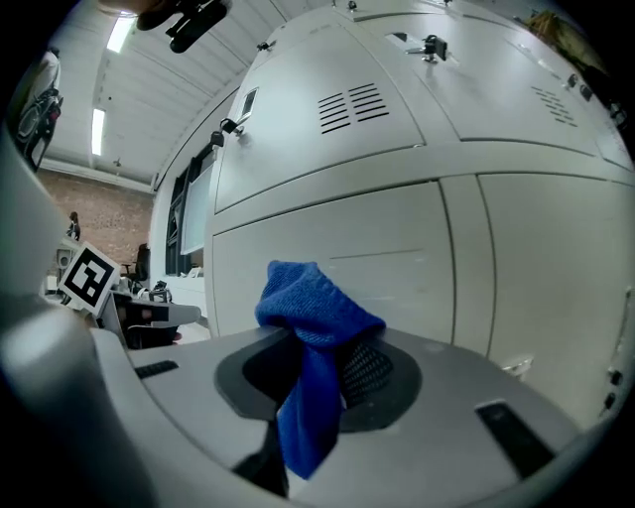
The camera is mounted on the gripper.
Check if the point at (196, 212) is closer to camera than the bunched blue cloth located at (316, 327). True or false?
False

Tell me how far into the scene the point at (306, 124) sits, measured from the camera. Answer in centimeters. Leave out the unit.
13.4

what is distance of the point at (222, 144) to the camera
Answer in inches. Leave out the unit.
6.8

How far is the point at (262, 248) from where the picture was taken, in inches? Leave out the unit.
5.7

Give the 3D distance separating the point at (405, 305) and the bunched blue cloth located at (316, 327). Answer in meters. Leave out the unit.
0.061

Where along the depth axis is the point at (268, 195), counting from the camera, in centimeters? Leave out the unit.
14.6

